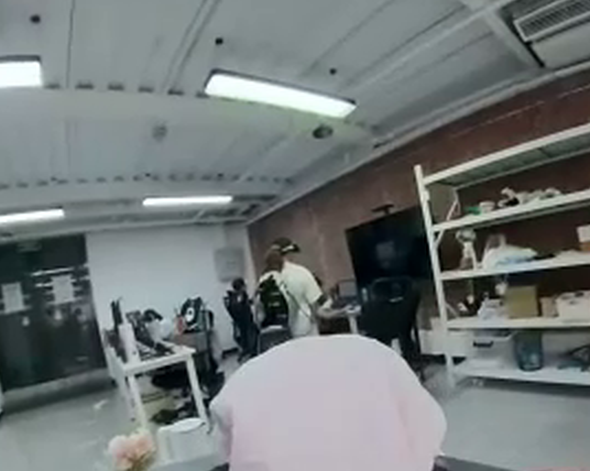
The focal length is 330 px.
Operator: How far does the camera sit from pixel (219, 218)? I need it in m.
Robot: 6.505 m from the camera.
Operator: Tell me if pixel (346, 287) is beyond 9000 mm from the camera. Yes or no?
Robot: No
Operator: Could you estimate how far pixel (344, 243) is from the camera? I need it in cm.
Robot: Its depth is about 488.8 cm.
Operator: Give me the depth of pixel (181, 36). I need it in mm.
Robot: It's roughly 2249 mm from the lens.
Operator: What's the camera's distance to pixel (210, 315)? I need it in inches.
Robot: Depth: 137.5 in.
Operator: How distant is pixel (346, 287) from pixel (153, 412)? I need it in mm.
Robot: Best guess: 2844 mm.
